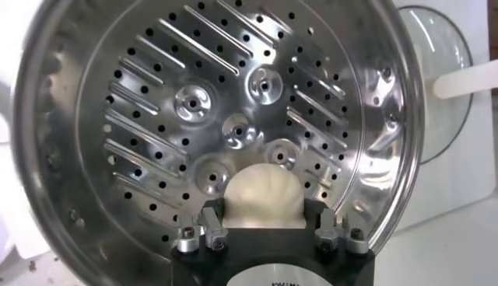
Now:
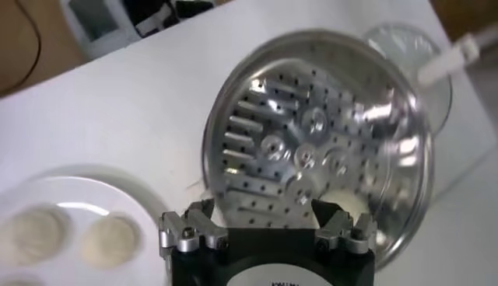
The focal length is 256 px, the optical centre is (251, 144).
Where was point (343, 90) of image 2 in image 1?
[325, 58]
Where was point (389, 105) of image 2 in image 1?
[380, 103]
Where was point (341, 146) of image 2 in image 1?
[294, 134]
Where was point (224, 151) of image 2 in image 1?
[114, 84]
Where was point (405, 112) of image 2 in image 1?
[397, 116]
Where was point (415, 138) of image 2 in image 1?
[395, 158]
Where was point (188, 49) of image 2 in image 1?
out of view
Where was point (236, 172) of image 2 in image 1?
[125, 120]
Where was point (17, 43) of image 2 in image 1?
out of view
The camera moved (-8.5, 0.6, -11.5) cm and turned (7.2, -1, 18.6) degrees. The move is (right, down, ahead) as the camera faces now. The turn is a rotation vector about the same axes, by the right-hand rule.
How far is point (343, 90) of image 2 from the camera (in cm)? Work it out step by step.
Same point in image 1: (325, 58)
Lens distortion: small
Without the rotation = (325, 58) rotated by (-7.2, 1, -18.6) degrees = (302, 73)
Disparity in x = 302 - 343 = -41 px
Pixels from centre = 302 - 251 = 51 px
Depth = (focal length * move right - pixels from centre * move ahead) / disparity = (256 * (-8.5) - 51 * (-11.5)) / (-41) = (-2176 - (-586.5)) / (-41) = -1589.5 / (-41) = 38.8 cm
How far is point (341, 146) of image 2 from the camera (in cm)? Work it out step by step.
Same point in image 1: (294, 134)
Lens distortion: small
Without the rotation = (294, 134) rotated by (-7.2, 1, -18.6) degrees = (298, 152)
Disparity in x = 298 - 341 = -43 px
Pixels from centre = 298 - 251 = 47 px
Depth = (focal length * move right - pixels from centre * move ahead) / disparity = (256 * (-8.5) - 47 * (-11.5)) / (-43) = (-2176 - (-540.5)) / (-43) = -1635.5 / (-43) = 38.0 cm
